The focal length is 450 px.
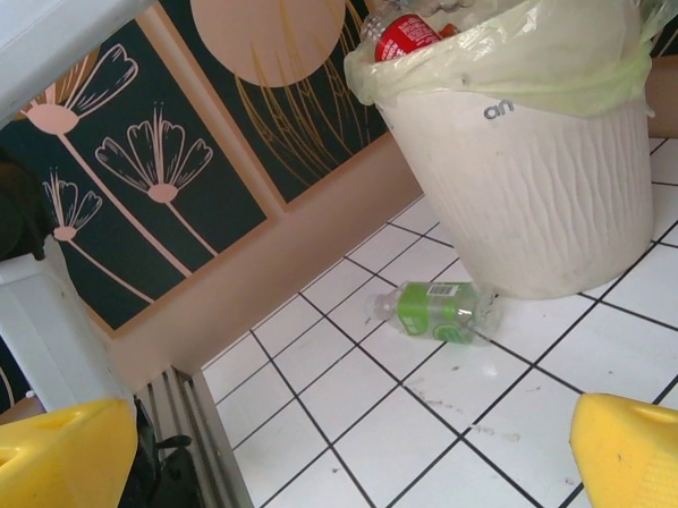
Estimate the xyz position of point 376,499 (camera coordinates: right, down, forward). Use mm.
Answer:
(34, 221, 400)

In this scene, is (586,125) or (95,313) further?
(95,313)

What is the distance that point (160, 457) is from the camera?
1.879 ft

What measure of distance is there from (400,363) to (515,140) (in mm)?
276

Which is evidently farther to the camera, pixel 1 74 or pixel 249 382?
pixel 249 382

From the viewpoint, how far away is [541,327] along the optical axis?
1.514 feet

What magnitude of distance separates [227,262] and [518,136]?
535 millimetres

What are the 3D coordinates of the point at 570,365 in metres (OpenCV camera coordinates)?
(0.215, 0.104, 0.411)

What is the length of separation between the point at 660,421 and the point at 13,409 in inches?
32.23

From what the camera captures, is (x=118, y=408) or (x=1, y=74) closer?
(x=118, y=408)

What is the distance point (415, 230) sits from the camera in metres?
0.731

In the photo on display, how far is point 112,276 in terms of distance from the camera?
68.9 centimetres

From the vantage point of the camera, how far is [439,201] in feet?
1.561

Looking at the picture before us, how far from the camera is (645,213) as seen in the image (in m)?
0.454

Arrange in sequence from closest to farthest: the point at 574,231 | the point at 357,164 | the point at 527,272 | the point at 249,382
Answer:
the point at 574,231
the point at 527,272
the point at 249,382
the point at 357,164

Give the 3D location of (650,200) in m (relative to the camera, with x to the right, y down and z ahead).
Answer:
(0.323, -0.056, 0.458)

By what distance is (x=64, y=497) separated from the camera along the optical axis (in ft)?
0.236

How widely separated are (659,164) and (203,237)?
66.5 cm

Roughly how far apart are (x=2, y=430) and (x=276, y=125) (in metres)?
0.720

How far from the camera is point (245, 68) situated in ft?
2.319

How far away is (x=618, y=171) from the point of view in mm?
402

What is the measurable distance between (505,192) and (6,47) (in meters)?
0.394

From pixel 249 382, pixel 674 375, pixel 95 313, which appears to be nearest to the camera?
pixel 674 375
